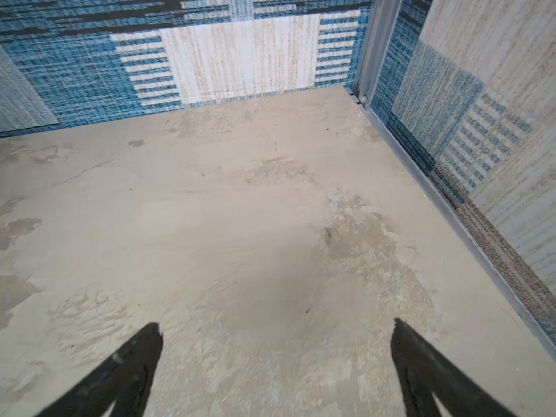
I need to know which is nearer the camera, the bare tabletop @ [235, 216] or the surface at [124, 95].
the bare tabletop @ [235, 216]
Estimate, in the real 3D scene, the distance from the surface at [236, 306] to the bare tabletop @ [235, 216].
9.8 centimetres
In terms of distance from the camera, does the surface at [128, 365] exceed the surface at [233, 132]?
no
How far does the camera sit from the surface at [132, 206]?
29.2 centimetres
